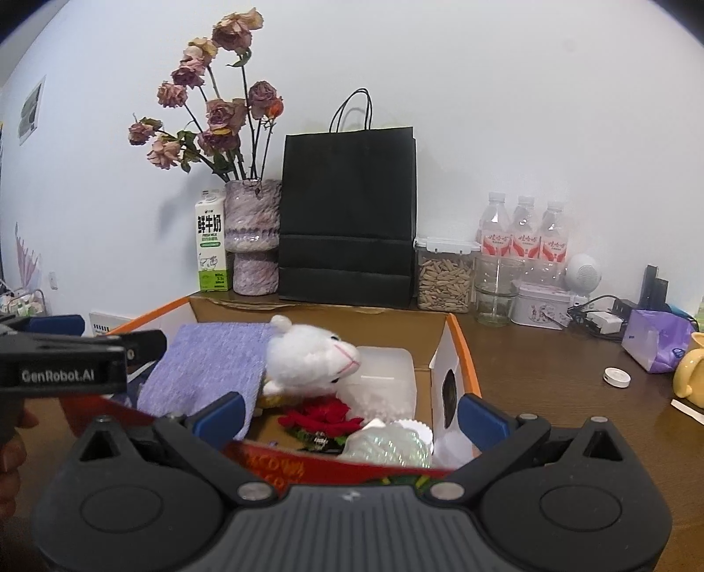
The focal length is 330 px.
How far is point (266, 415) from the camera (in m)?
0.265
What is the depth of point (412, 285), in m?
0.586
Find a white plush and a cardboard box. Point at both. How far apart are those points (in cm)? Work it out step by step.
White plush: at (308, 357), depth ≈ 20.1 cm
Cardboard box: at (462, 348), depth ≈ 25.3 cm
Offset across the image ≈ 11.6 cm
Depth offset = 25.3 − 20.1 = 5.2 cm
Distance = √(offset across the image² + depth offset²) = √(11.6² + 5.2²) = 12.7 cm
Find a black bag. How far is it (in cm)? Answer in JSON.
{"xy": [348, 220], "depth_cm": 57.2}
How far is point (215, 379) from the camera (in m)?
0.245
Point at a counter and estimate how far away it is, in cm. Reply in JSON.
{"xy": [550, 374], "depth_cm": 35.1}
